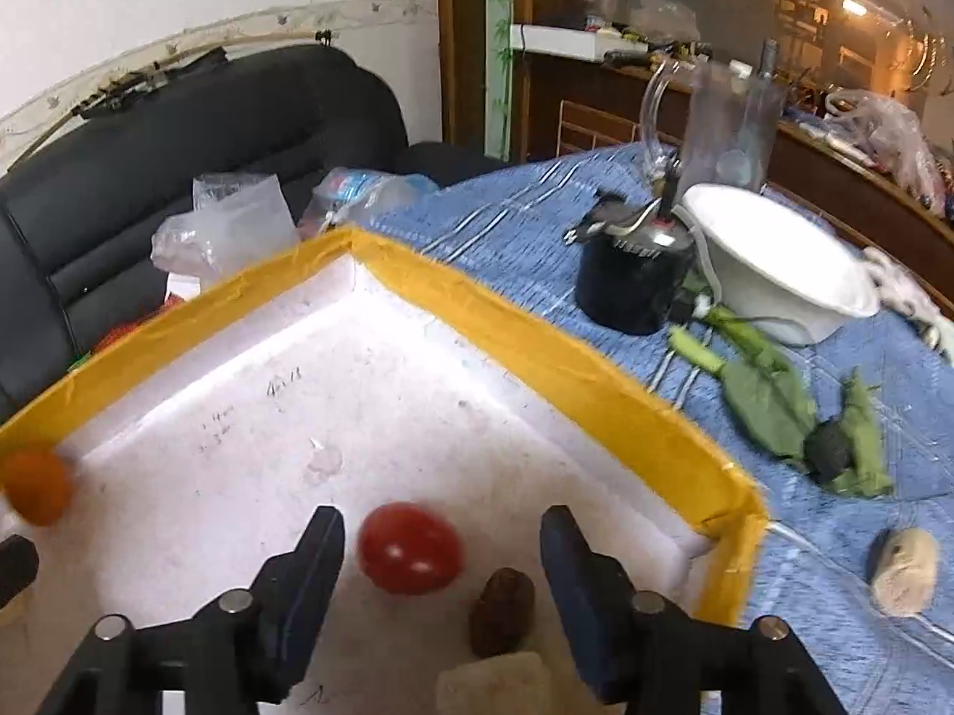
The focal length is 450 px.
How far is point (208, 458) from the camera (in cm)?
16.9
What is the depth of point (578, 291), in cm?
23.0
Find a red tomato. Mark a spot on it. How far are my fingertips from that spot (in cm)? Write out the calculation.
Where the fingertips would meet: at (443, 527), depth ≈ 12.9 cm
Red tomato: at (407, 549), depth ≈ 13.0 cm
Forward = object depth − fingertip depth = 13.0 − 12.9 = 0.1 cm
Right of the fingertips ≈ -1.1 cm
Down from the fingertips ≈ 0.7 cm
Distance = √(forward² + right² + down²) = √(0.1² + (-1.1)² + 0.7²) = 1.3 cm
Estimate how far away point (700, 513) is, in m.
0.132
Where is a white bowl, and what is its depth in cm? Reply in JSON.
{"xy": [777, 285], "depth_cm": 17.7}
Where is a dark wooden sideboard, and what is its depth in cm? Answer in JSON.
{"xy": [588, 88], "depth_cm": 70.4}
